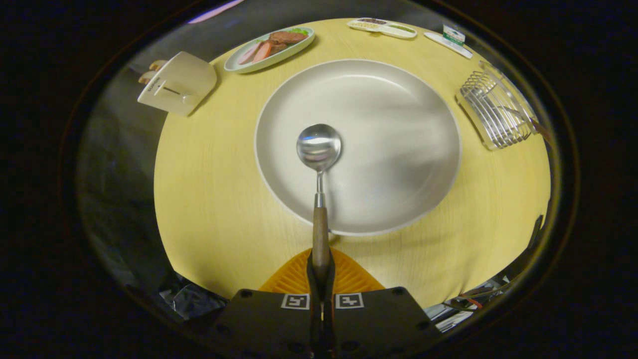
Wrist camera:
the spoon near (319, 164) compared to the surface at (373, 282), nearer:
The surface at (373, 282)
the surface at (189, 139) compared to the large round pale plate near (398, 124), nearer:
The large round pale plate near (398, 124)
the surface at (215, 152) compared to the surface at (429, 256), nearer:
The surface at (429, 256)
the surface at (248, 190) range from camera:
19 centimetres
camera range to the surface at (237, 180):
19 centimetres
